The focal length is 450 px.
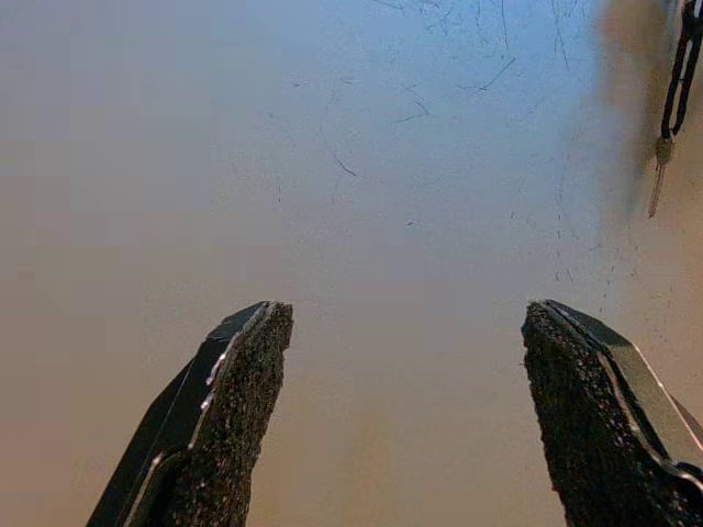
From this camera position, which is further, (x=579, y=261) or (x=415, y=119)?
(x=579, y=261)

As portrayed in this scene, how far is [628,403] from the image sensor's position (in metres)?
0.073

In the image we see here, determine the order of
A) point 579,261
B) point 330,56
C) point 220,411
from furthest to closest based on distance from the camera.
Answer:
point 579,261
point 330,56
point 220,411

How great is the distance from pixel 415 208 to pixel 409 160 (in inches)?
1.10

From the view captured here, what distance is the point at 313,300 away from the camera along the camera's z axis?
28.1cm

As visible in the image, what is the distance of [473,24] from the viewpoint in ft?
0.736

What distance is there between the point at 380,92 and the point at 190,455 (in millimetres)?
208

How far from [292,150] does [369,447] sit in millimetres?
219

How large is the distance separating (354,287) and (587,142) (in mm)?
159

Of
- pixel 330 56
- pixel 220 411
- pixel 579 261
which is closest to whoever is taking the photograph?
pixel 220 411

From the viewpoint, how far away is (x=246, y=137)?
23.7 centimetres

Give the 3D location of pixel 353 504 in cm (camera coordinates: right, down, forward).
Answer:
(0.0, 18.7, 35.3)

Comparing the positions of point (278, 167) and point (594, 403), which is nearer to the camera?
point (594, 403)

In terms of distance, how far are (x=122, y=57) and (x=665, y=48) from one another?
279 millimetres

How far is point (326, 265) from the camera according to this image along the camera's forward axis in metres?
0.272

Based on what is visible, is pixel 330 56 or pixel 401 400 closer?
pixel 330 56

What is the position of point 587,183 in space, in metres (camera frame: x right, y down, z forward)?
(0.139, -0.049, 0.267)

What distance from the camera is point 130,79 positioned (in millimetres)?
220

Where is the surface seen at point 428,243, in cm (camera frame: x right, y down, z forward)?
(4.6, -1.4, 27.3)

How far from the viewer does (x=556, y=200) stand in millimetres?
269

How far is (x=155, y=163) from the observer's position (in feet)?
0.781

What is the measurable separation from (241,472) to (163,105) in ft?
0.657

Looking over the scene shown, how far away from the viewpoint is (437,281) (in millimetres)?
284
